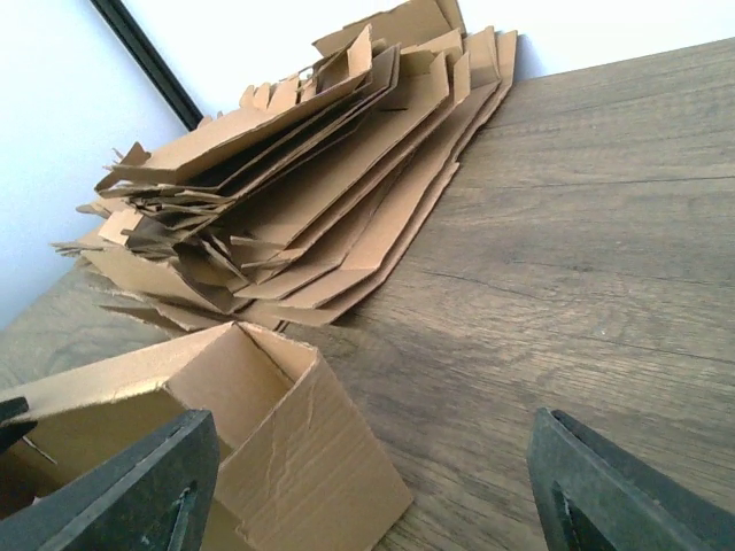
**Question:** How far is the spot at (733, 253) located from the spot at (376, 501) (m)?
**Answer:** 0.196

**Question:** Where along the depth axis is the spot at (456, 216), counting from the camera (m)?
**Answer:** 0.322

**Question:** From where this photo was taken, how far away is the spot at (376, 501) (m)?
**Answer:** 0.176

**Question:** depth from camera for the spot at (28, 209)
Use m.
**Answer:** 0.650

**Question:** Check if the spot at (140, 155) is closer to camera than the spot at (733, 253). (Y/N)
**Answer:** N

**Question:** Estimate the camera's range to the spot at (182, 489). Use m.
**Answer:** 0.080

